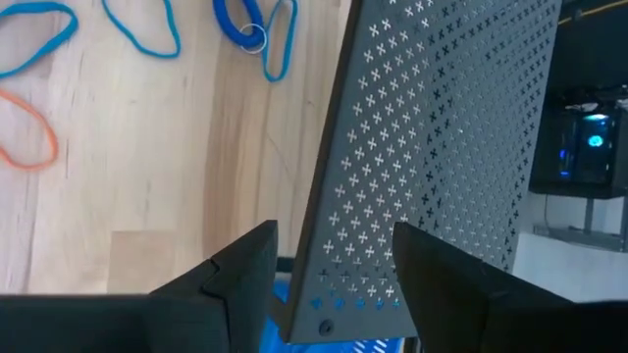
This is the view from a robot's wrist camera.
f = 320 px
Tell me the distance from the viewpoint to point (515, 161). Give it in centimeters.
It's about 27 centimeters away.

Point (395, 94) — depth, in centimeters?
That's 19 centimeters.

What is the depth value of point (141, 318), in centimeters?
Somewhere near 3 centimeters.

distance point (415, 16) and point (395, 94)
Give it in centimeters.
Just about 5 centimeters.

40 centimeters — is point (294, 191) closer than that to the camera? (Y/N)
Y.

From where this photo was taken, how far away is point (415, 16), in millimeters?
Close to 200 millimeters.

